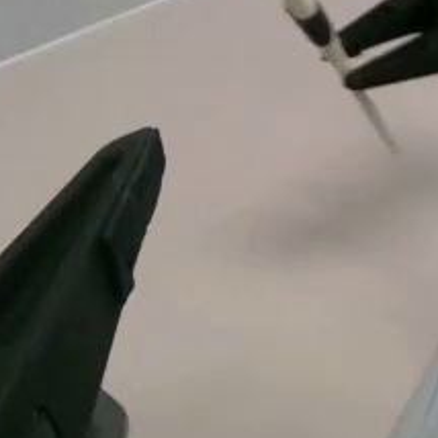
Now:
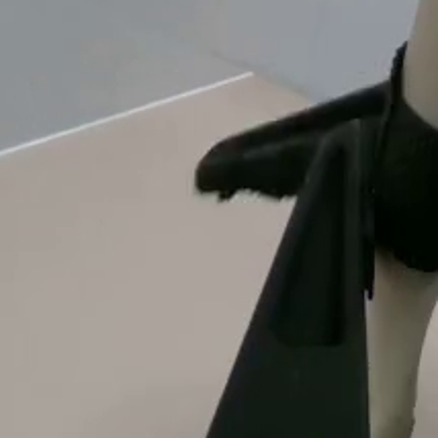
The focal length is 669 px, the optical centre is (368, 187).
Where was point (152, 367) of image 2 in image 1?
[250, 136]
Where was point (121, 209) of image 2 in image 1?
[209, 52]
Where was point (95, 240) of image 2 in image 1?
[196, 71]
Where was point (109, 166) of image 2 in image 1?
[194, 26]
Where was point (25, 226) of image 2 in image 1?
[149, 65]
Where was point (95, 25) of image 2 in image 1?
out of view
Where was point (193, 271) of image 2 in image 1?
[266, 86]
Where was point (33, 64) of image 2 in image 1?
out of view
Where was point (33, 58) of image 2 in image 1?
out of view
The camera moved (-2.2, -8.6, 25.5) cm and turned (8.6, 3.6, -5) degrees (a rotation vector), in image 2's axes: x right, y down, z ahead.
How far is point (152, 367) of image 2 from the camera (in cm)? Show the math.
Match in image 1: (250, 136)
Lens distortion: small
Without the rotation = (250, 136) rotated by (-8.6, -3.6, 5) degrees = (207, 224)
Parallax in y = 224 - 367 = -143 px
Pixels from centre = 224 - 187 = 37 px
Depth = (focal length * move down - pixels from centre * move ahead) / parallax = (669 * (-8.6) - 37 * 25.5) / (-143) = (-5753.4 - 943.5) / (-143) = -6696.9 / (-143) = 46.8 cm
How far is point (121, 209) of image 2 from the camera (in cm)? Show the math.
Match in image 1: (209, 52)
Lens distortion: small
Without the rotation = (209, 52) rotated by (-8.6, -3.6, 5) degrees = (176, 138)
Parallax in y = 138 - 209 = -71 px
Pixels from centre = 138 - 187 = -49 px
Depth = (focal length * move down - pixels from centre * move ahead) / parallax = (669 * (-8.6) - (-49) * 25.5) / (-71) = (-5753.4 - (-1249.5)) / (-71) = -4503.9 / (-71) = 63.4 cm
